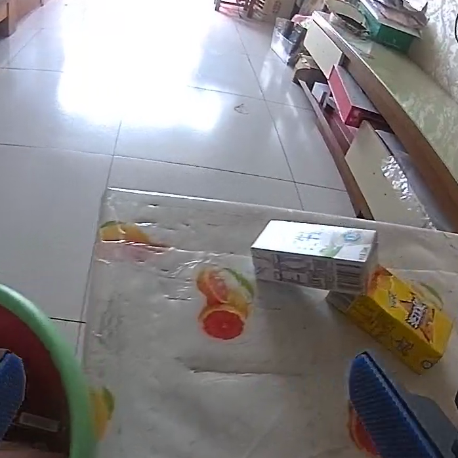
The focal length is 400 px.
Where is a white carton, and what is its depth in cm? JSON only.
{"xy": [313, 256], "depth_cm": 33.5}
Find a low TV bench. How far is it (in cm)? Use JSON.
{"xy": [417, 117], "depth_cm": 94.8}
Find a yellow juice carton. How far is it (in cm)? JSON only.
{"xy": [401, 318], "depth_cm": 33.5}
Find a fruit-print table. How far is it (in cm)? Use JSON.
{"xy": [253, 432], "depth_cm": 28.0}
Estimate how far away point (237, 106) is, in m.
1.62
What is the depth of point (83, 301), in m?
0.85
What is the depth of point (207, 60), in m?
1.93
